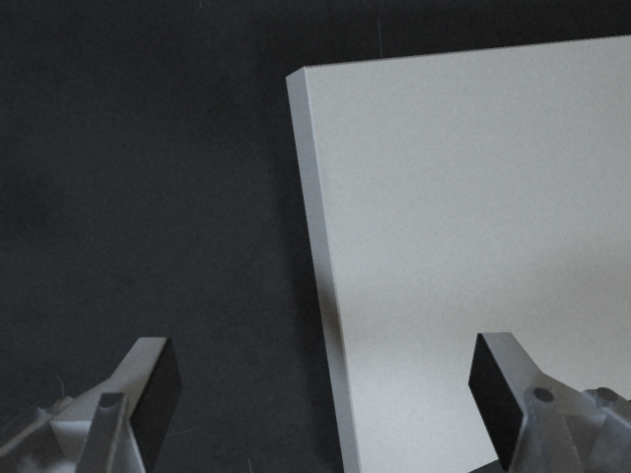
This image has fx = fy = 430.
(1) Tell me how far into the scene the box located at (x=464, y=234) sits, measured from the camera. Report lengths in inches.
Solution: The box located at (x=464, y=234) sits about 7.7 in away.
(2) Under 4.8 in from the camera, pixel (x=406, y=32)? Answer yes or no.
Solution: no
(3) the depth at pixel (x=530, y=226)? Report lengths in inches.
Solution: The depth is 8.2 in.
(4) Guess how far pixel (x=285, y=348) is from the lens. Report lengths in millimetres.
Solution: The depth is 205 mm.
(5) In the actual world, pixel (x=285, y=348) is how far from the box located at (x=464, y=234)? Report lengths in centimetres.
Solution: About 9.9 cm apart.
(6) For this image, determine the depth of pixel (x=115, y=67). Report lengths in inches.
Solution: Somewhere near 6.3 in.
